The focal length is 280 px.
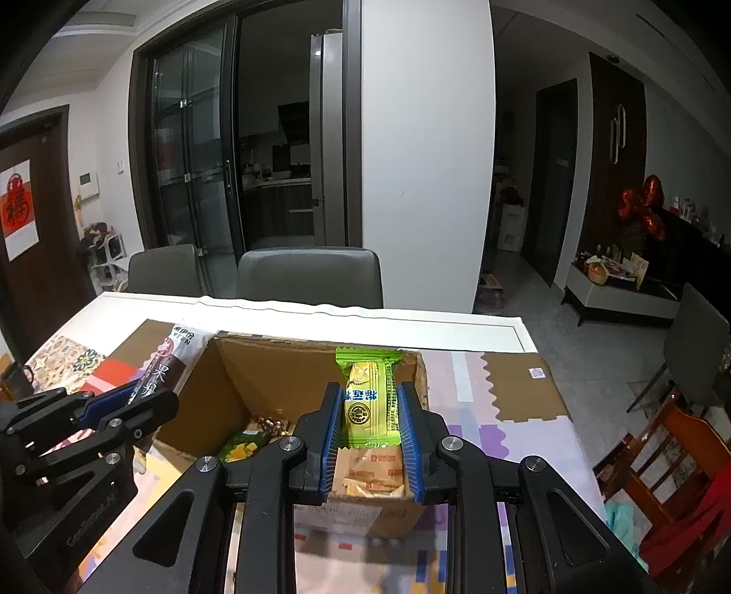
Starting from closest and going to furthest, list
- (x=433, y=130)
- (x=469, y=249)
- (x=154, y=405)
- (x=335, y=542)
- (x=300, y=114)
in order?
1. (x=154, y=405)
2. (x=335, y=542)
3. (x=433, y=130)
4. (x=469, y=249)
5. (x=300, y=114)

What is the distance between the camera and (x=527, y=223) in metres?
2.89

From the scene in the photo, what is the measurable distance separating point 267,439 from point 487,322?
1.618 ft

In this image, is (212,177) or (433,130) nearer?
(433,130)

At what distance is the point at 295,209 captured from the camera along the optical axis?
125.68 inches

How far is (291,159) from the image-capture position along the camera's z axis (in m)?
3.22

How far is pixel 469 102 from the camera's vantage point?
2.997ft

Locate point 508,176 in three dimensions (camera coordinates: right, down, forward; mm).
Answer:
(1828, -1824, 3081)

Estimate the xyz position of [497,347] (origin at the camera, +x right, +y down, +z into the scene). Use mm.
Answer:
(249, 65, 510)

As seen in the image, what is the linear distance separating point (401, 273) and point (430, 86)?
937 mm

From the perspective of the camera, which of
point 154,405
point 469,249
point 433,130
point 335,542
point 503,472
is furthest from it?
point 469,249

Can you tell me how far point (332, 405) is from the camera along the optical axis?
10.0 centimetres

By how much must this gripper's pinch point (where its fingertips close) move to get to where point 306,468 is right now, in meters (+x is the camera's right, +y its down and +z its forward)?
(-0.019, 0.007, -0.059)

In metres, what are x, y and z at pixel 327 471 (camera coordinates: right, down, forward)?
(-0.012, 0.046, 0.073)

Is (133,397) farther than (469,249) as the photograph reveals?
No

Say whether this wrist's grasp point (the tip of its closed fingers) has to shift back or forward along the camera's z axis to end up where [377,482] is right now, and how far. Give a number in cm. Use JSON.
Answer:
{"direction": "forward", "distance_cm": 13.2}

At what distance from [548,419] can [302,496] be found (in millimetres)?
425

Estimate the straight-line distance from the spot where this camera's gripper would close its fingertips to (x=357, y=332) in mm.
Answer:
434

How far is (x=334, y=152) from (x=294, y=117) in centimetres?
229.2

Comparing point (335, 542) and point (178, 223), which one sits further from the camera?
point (178, 223)

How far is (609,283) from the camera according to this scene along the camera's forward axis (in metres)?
1.59

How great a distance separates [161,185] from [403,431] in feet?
6.96

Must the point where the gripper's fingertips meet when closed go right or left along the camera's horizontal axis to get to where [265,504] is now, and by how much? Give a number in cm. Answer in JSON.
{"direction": "left", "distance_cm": 2.6}

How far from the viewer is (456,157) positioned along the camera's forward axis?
1069 mm

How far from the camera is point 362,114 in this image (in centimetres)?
101.1

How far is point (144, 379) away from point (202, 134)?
1.76m

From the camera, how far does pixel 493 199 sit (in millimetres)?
3062
